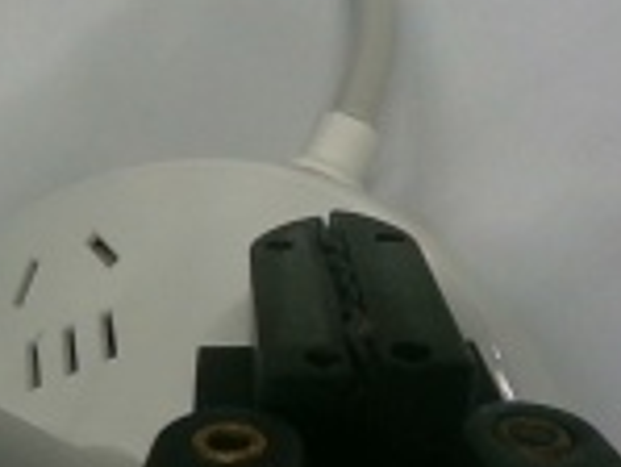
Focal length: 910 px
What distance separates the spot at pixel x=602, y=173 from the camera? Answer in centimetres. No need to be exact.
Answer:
approx. 14 centimetres
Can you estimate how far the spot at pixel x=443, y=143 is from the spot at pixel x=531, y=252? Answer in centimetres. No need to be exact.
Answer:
approx. 3 centimetres
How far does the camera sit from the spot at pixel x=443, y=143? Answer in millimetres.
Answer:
approx. 156 millimetres
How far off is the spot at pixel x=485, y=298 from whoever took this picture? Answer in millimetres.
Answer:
approx. 140 millimetres
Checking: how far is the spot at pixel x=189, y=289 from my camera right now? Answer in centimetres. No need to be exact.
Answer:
approx. 12 centimetres
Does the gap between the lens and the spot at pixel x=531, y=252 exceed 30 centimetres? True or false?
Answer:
false
